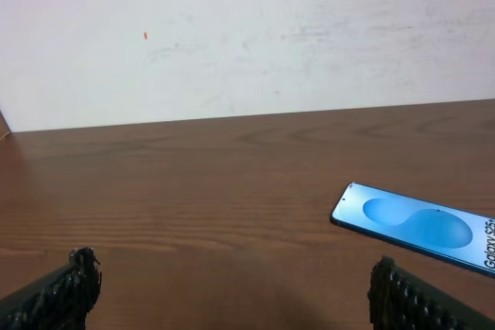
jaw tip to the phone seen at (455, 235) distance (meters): 0.296
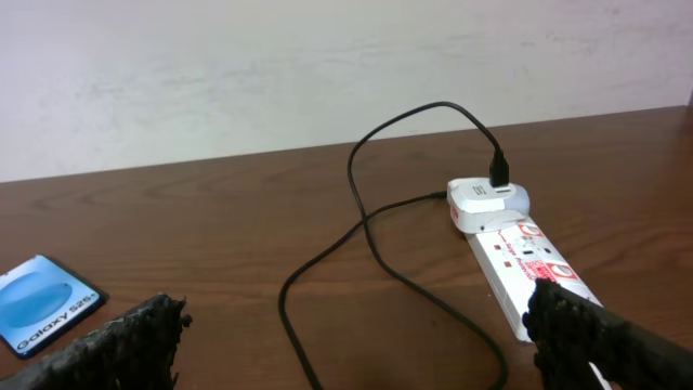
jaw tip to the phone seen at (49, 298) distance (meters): 0.396
